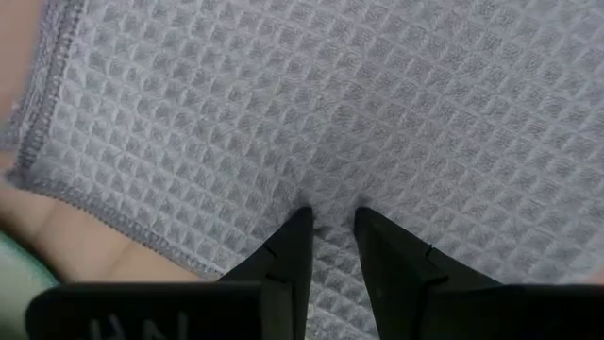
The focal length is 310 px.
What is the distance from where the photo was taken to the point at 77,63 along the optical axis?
0.105m

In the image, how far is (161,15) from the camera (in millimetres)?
99

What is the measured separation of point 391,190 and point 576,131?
0.194 feet

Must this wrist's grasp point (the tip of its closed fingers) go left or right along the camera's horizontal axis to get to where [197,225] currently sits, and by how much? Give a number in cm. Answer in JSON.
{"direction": "left", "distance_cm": 5.0}

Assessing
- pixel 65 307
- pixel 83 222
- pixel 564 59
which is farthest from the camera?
pixel 83 222

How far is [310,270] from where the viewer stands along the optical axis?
0.093 m

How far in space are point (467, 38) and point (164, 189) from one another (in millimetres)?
112

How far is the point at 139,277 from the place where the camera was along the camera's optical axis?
4.71 inches

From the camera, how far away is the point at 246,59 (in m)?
0.099

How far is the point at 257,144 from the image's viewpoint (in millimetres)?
105

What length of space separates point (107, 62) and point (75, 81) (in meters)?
0.014

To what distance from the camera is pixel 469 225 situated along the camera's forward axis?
10.3 centimetres

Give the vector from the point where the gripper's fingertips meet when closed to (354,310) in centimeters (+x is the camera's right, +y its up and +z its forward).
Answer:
(0.8, -3.2, 0.4)

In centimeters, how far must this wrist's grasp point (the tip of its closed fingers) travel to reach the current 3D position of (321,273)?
1.8

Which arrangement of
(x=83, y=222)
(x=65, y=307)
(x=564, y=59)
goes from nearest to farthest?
(x=65, y=307)
(x=564, y=59)
(x=83, y=222)

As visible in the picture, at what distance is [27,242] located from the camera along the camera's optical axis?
0.122 meters

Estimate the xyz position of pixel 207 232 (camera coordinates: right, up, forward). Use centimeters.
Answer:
(-3.6, -2.2, 11.3)

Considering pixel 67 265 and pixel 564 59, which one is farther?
pixel 67 265

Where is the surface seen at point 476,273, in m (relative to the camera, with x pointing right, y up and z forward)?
(0.035, -0.020, 0.062)

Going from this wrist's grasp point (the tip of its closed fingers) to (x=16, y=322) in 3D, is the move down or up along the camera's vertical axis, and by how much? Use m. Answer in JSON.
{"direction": "down", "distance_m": 0.044}

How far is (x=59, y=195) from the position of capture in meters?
0.115

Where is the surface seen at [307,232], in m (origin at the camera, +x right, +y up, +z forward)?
(0.001, -0.016, 0.084)

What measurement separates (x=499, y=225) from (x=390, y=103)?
0.182ft

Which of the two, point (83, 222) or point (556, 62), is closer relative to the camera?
point (556, 62)

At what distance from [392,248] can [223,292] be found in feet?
0.160

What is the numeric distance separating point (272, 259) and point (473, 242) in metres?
0.074

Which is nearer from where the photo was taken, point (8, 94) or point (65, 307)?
point (65, 307)
